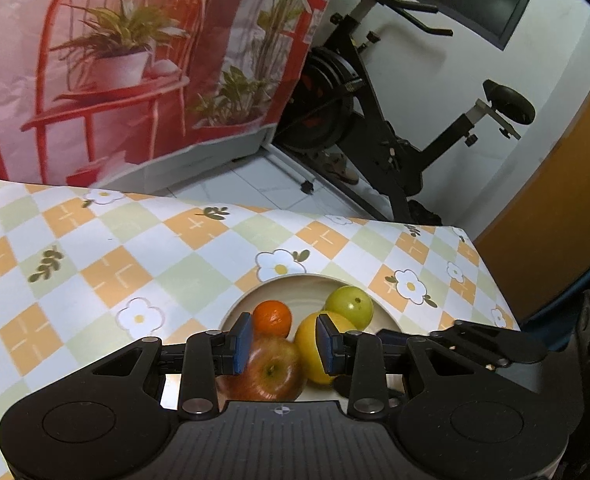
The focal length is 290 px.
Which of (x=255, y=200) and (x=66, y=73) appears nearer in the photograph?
(x=66, y=73)

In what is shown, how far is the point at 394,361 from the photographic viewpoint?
0.096m

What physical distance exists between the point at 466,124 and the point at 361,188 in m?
0.655

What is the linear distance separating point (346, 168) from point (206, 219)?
117.9 centimetres

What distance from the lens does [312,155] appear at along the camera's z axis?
1350 mm

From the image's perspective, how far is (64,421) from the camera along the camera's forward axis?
38 mm

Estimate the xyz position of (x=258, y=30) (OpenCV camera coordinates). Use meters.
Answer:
(-0.103, -0.646, 0.719)

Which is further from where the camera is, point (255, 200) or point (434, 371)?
point (255, 200)

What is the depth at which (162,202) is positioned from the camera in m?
0.331

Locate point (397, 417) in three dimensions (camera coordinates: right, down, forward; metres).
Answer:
(0.023, 0.039, 0.054)

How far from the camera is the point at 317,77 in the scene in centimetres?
106.0

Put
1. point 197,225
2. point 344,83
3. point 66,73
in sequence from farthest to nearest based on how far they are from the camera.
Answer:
point 344,83
point 66,73
point 197,225

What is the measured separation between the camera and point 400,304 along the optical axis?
1.121 feet

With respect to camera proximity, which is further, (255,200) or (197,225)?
(255,200)

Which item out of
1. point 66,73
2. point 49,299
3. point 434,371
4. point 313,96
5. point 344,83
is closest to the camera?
point 434,371

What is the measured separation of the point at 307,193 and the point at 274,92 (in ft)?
1.486

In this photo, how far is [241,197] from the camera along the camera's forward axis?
1113 mm

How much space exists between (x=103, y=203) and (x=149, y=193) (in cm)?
64.5

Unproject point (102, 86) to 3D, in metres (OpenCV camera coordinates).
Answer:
(-0.426, -0.352, 0.480)

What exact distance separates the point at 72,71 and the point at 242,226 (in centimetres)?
51.9

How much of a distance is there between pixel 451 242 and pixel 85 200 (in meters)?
0.589

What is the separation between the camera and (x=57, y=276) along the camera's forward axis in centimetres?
21.2

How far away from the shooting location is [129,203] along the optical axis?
0.307 metres
